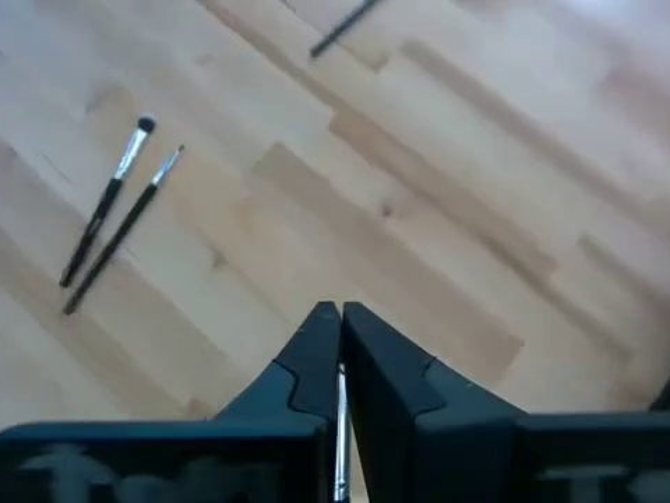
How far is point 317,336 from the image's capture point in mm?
85

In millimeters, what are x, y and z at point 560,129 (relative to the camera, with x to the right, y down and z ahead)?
(161, -88, 337)

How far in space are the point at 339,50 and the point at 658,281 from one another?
0.897ft

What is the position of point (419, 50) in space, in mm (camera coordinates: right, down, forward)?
(63, -151, 346)

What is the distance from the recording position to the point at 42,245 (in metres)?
0.30

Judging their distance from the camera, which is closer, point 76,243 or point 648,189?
point 76,243

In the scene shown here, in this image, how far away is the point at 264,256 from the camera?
1.014 ft

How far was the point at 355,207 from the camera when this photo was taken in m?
0.32

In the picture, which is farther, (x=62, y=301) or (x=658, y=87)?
(x=658, y=87)

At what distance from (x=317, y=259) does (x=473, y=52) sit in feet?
0.65

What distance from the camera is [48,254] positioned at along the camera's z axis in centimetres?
30.3

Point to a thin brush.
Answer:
(339, 418)

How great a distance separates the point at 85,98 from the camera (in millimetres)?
328

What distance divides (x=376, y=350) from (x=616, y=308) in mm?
293

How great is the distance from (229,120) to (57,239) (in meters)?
0.15

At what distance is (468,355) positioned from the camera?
30.1 centimetres

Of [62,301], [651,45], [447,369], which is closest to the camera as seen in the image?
[447,369]

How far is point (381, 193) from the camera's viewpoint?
322 mm
